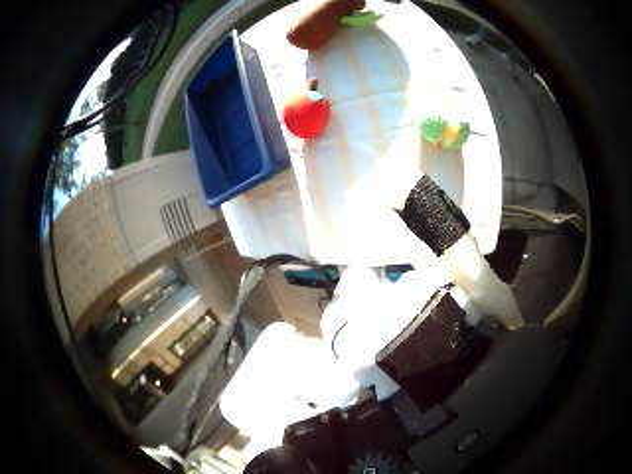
Give me the range from the camera to point x=261, y=295. (in centimetres)
236.1 cm
Could you estimate how far point x=251, y=111 is from the camera? (in centimetres)
18.1 cm
For this image, determine the depth of point x=305, y=362. (in centimetres)
15.9 cm
From the camera, how far is point x=192, y=145? (in centimetres)
28.0 cm
